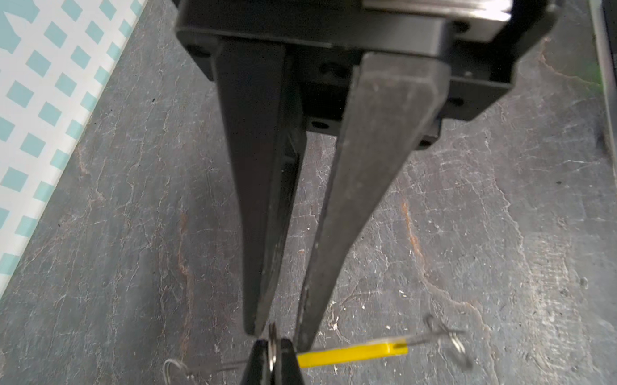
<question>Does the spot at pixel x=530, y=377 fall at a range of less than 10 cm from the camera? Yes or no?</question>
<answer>No.</answer>
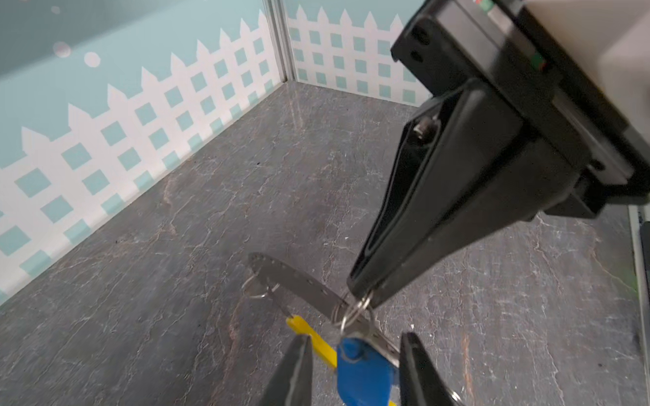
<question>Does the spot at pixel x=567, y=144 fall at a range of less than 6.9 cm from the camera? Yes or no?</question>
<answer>No.</answer>
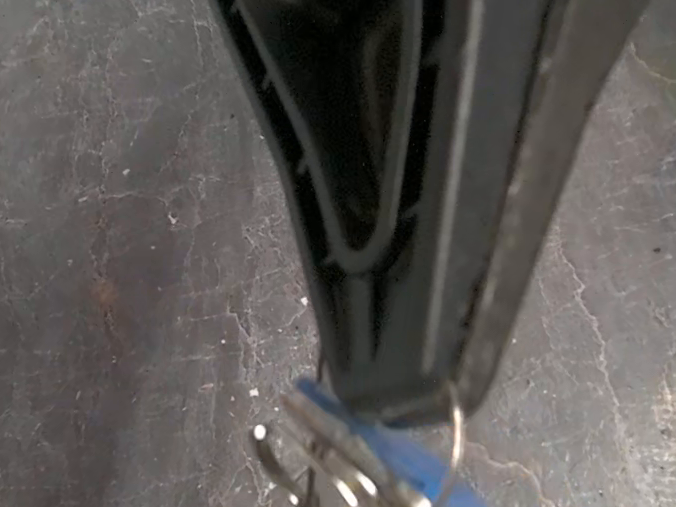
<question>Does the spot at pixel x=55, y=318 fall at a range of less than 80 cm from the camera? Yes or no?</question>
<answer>Yes.</answer>
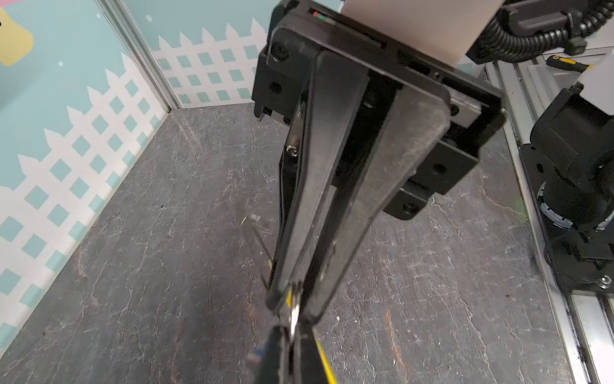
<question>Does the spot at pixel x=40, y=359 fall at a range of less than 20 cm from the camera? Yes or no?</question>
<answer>No.</answer>
